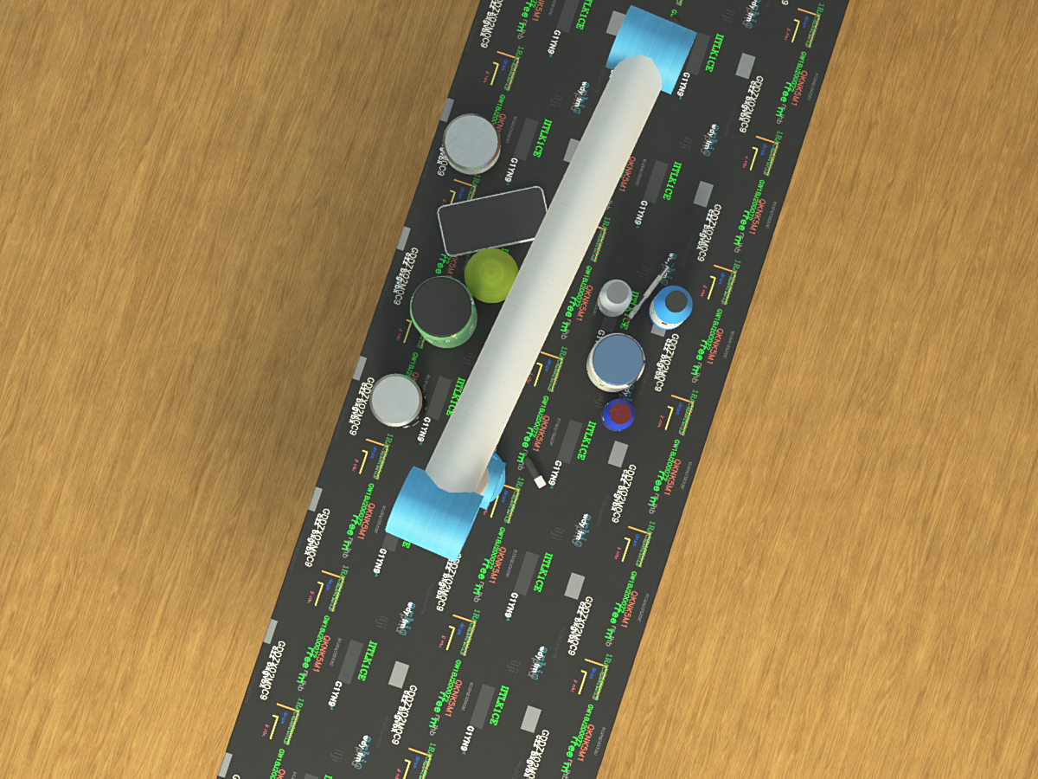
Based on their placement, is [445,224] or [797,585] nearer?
[445,224]

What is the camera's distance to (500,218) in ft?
7.050

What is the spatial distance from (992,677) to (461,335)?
1631 millimetres

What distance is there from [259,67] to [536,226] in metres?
1.228

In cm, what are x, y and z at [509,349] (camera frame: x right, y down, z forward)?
(-1.0, -3.9, 141.4)

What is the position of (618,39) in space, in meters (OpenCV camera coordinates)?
(0.102, -0.356, 1.483)

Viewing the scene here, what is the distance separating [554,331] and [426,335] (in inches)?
8.84

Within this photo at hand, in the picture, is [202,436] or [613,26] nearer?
[613,26]

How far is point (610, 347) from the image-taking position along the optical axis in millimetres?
2023

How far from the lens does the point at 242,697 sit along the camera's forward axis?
10.030 feet

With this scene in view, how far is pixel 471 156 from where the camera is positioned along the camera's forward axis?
2.127 meters

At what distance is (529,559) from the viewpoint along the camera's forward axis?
212.9 centimetres

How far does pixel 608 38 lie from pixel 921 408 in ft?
4.243

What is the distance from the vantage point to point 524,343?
4.652 feet

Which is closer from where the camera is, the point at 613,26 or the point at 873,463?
the point at 613,26

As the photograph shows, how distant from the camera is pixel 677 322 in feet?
6.736

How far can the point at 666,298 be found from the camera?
2015mm
